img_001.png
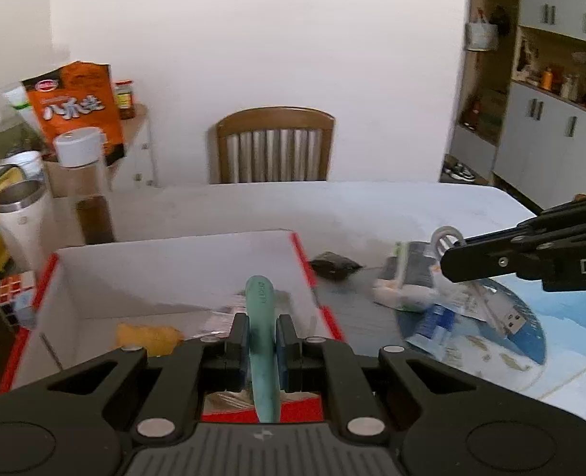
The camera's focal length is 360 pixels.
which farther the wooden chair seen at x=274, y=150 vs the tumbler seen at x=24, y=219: The wooden chair.
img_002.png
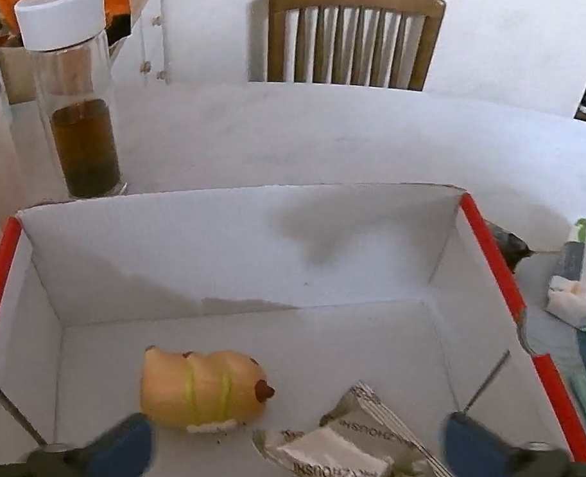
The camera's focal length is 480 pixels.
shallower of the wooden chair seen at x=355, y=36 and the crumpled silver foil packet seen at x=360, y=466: The crumpled silver foil packet.
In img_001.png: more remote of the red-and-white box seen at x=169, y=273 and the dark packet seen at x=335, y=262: The dark packet.
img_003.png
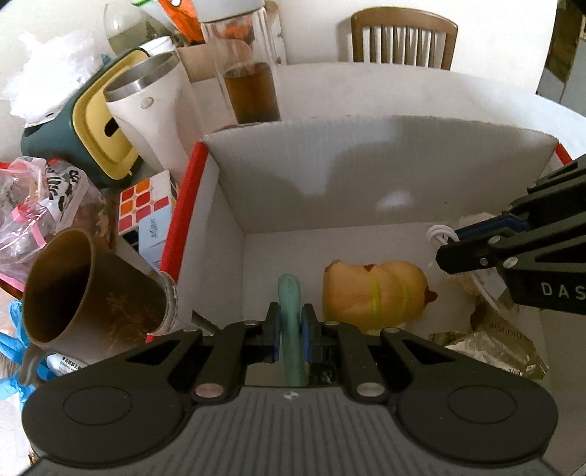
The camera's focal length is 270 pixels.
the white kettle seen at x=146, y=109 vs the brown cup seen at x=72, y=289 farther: The white kettle.
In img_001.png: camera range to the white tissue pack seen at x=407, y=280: 45.3 centimetres.
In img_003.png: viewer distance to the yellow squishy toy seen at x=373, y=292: 15.5 centimetres.
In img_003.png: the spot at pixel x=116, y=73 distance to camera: 23.4 centimetres.
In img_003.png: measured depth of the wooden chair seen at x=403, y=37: 75.7 centimetres.
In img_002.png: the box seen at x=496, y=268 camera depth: 25.2 centimetres.
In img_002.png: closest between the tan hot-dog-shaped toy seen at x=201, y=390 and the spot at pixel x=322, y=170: The tan hot-dog-shaped toy seen at x=201, y=390.
